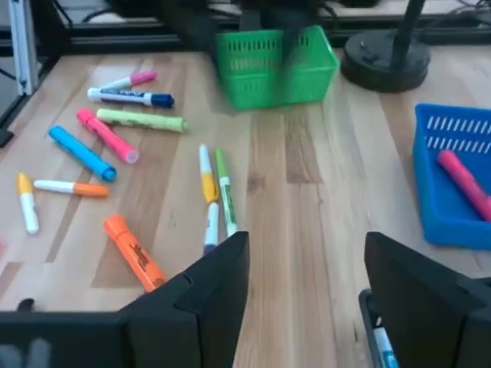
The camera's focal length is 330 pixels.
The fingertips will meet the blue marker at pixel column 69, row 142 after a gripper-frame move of 0.253 metres left, 0.033 metres down and 0.283 metres forward.
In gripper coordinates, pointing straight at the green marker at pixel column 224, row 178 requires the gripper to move down.
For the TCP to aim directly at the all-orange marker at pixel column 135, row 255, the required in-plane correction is 0.135 metres left and 0.105 metres down.
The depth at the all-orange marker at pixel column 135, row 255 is 0.292 metres.
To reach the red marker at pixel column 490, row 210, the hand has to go right.
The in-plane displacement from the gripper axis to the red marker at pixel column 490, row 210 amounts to 0.194 metres right and 0.077 metres down.
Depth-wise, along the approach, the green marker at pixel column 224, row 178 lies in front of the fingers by 0.238 metres.
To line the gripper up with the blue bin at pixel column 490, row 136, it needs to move 0.227 metres right.
